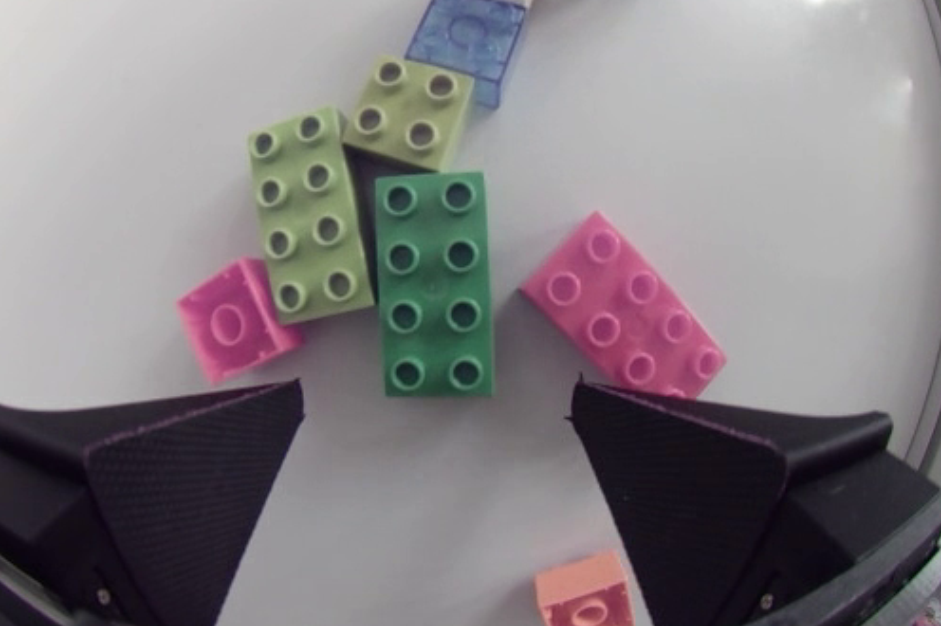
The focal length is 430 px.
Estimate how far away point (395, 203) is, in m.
0.118
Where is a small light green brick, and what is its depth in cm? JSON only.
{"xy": [408, 120], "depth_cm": 11.7}
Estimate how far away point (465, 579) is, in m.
0.136
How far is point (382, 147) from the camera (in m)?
0.119
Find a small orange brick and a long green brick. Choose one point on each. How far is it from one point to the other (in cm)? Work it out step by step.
Small orange brick: at (581, 587), depth ~ 11.4 cm
Long green brick: at (435, 264), depth ~ 11.6 cm
Gap across the image ~ 12.0 cm
Depth gap = 11.6 - 11.4 = 0.2 cm
Total distance = sqrt(gap across the image**2 + depth gap**2) = sqrt(12.0**2 + 0.2**2) = 12.0 cm
